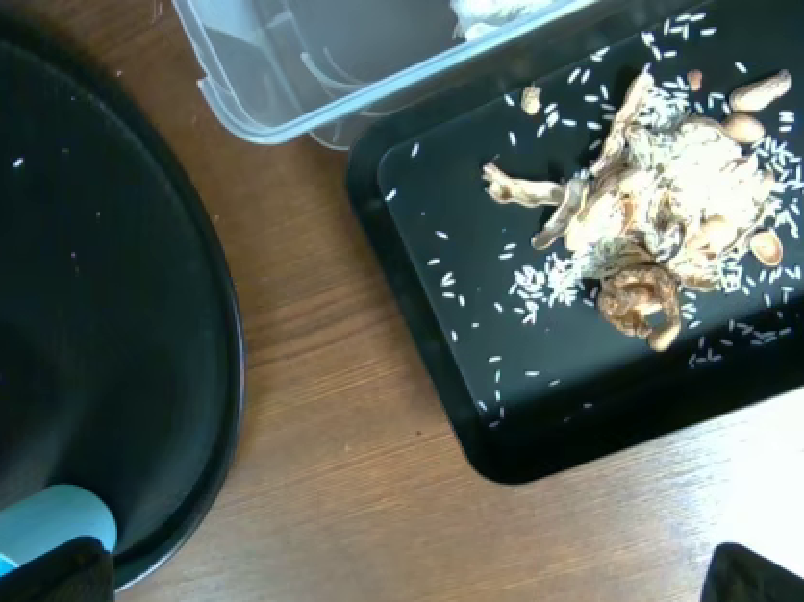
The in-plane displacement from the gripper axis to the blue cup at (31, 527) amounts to 197 mm left and 151 mm down.
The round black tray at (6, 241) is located 344 mm from the end effector's fingertips.
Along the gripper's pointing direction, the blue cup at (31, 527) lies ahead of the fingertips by 183 mm.
